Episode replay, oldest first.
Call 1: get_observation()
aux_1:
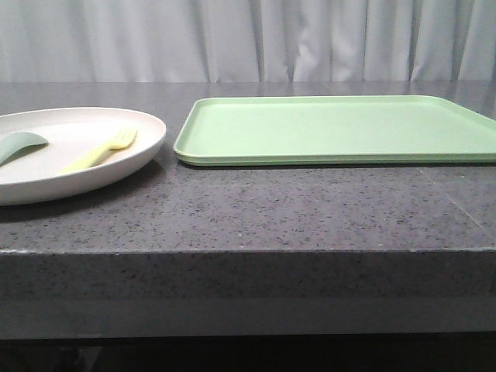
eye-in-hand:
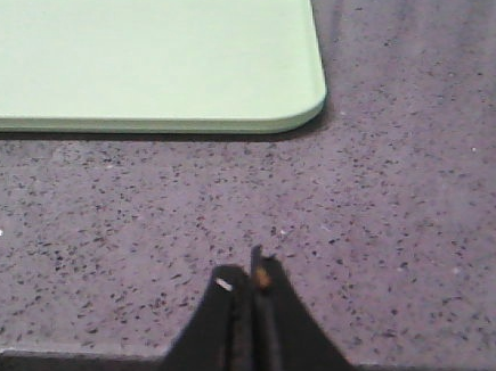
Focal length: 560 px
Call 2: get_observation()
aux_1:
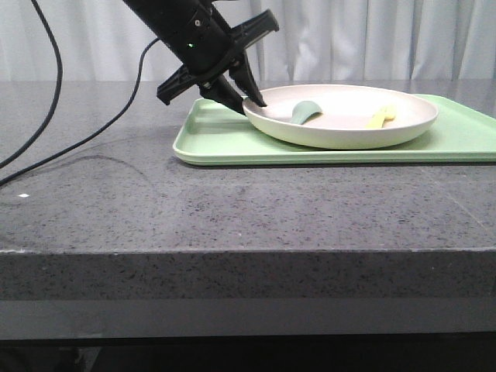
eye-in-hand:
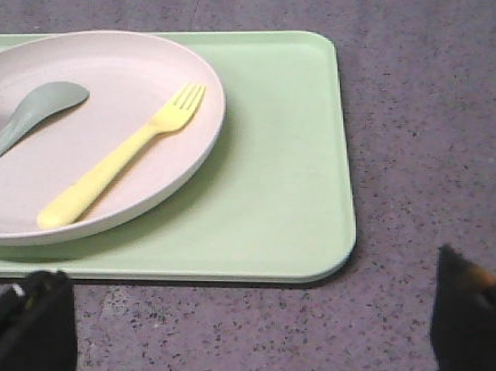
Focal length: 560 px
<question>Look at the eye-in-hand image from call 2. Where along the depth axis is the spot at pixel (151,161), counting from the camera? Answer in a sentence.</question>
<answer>The depth of the spot at pixel (151,161) is 0.382 metres.</answer>
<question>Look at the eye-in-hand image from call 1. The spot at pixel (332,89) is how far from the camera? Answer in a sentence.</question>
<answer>From where the picture was taken, the spot at pixel (332,89) is about 0.332 metres away.</answer>
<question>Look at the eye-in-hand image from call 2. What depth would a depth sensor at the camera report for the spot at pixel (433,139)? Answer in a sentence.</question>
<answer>The camera sees the spot at pixel (433,139) at a depth of 0.394 metres.</answer>
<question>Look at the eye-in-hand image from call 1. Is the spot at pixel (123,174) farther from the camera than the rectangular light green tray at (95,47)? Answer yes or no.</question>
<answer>No</answer>
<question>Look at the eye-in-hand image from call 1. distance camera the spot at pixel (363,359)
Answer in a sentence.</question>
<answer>In camera coordinates, the spot at pixel (363,359) has a depth of 0.179 metres.</answer>
